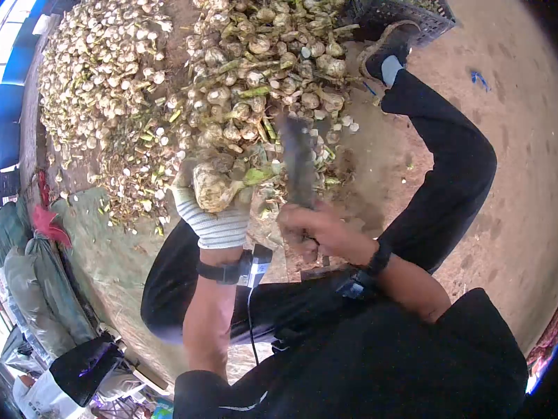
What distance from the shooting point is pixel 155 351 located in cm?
106.1

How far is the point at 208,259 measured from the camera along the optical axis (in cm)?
29.0

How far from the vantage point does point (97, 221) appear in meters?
0.874

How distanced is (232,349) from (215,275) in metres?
0.882

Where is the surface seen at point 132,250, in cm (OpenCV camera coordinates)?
(-70.6, 20.9, 84.6)

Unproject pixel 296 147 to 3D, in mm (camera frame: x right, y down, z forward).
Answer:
(55, -186, 628)

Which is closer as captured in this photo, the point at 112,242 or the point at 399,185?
the point at 399,185

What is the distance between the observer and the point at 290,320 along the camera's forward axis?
38.9 cm

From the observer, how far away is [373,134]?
23.33 inches

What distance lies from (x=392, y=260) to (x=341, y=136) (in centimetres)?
43.5

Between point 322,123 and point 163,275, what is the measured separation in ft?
1.904

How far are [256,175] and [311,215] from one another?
0.087m

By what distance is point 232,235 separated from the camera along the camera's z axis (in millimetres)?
287

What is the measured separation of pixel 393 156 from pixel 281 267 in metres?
0.524

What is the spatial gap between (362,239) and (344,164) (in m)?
0.390

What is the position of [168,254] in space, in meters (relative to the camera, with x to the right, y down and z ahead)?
(-0.241, 0.102, 0.417)

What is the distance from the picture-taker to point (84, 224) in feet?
3.067

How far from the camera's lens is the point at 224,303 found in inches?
11.84

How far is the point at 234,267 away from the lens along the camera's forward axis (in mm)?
298
